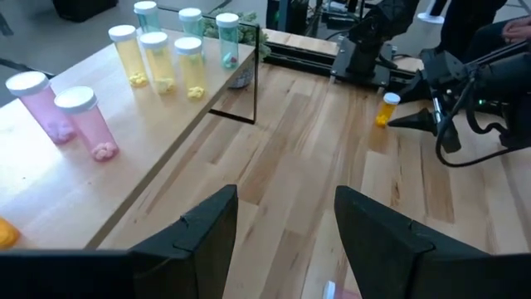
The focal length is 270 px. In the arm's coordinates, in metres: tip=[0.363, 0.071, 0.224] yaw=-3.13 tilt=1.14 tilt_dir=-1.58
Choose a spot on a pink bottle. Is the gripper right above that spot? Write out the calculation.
Pink bottle: pixel (28, 86)
Going straight down, the gripper lands: below the image
Error right in the image ~ -0.195 m
Error up in the image ~ 0.118 m
Image right, in the arm's axes = (cos(yaw), sin(yaw)) = (cos(-3.13), sin(-3.13)) = (-1.000, -0.012)
Image up, in the arm's axes = (-sin(yaw), cos(yaw)) = (0.012, -1.000)
Move = error right * image right + error up * image up = -0.195 * (-1.000, -0.012) + 0.118 * (0.012, -1.000) = (0.196, -0.116) m
New position = tip + move = (0.363, 0.071) + (0.196, -0.116) = (0.559, -0.045) m
Distance to move = sqrt(0.196**2 + (-0.116)**2) = 0.228 m
Lined up (within 0.02 m)? 0.228 >= 0.02, so no
